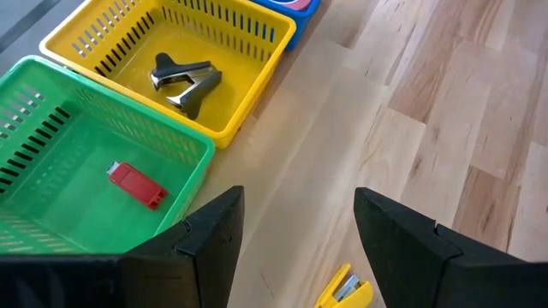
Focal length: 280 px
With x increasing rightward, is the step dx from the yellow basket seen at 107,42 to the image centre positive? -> yes
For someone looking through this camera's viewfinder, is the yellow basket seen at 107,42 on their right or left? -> left
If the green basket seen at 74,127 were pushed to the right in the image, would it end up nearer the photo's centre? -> yes
